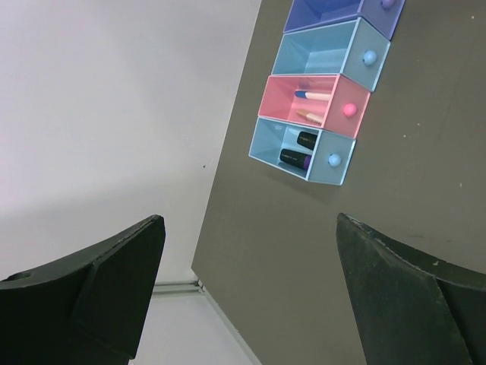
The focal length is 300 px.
Q: Is the pink box @ (x=315, y=106) left or right of the robot hand?
A: Should be right.
Q: Robot self-check: advance 500 mm in gripper direction; still short of the pink box @ (x=315, y=106)?
A: Nope.
